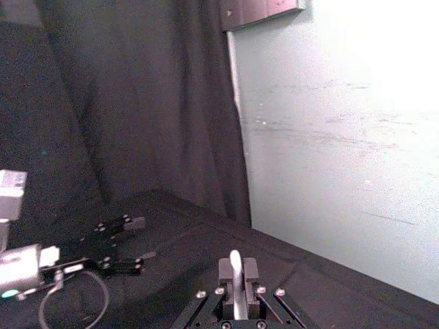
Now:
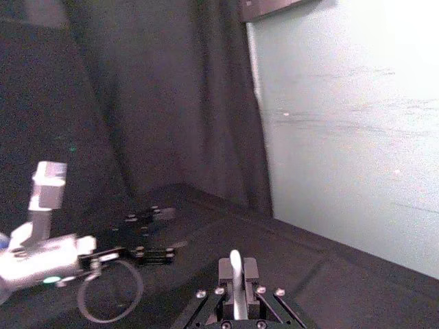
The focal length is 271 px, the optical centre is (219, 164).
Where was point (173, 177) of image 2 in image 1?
[150, 183]
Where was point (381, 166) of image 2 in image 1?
[353, 176]
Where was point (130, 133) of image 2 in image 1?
[106, 138]
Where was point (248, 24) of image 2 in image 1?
[228, 33]
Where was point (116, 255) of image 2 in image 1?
[82, 266]
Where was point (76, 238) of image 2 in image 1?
[39, 248]
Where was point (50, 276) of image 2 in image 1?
[8, 290]
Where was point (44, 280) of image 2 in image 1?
[2, 294]
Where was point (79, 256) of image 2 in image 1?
[40, 268]
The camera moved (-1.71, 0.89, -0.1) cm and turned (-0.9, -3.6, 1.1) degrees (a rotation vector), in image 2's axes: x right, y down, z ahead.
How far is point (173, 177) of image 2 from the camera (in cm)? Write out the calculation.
Same point in image 1: (150, 183)
Lens distortion: small
Without the rotation = (150, 183) rotated by (0.9, 3.6, -1.1) degrees = (168, 180)
Shift in x = 168 - 173 = -5 px, too small to triangulate
Estimated depth ~ 93.1 cm
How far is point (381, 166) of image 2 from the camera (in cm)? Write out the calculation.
Same point in image 1: (353, 176)
Lens distortion: small
Without the rotation = (353, 176) rotated by (0.9, 3.6, -1.1) degrees = (375, 169)
Shift in x = 375 - 381 = -6 px, too small to triangulate
Estimated depth ~ 69.1 cm
